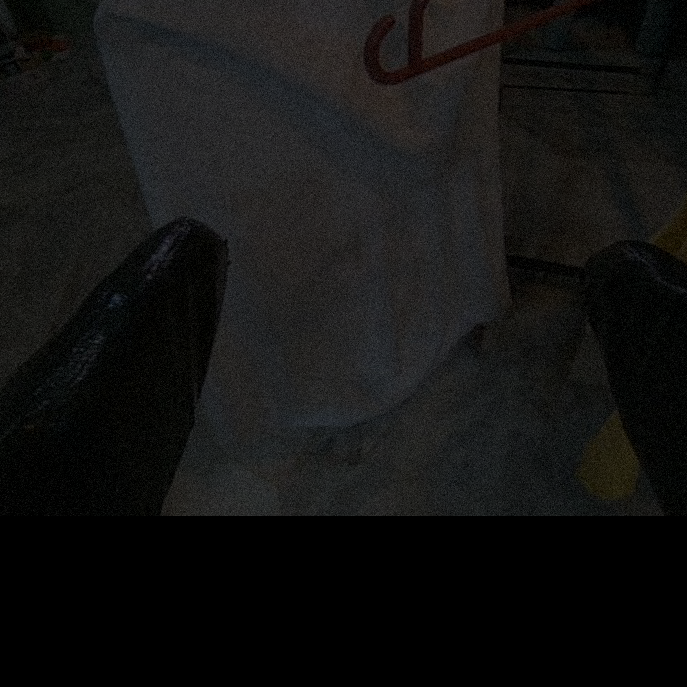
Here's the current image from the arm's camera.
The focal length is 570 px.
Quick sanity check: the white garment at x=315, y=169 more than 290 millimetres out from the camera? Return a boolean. True
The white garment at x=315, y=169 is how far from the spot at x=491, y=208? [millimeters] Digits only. 283
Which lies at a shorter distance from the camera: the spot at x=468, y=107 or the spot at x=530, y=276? spot at x=468, y=107
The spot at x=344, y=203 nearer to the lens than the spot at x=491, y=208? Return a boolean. True
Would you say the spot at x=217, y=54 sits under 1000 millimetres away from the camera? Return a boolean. True
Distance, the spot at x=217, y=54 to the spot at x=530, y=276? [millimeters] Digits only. 770
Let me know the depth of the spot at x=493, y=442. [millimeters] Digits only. 830
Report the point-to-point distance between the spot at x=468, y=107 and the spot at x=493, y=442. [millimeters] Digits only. 503
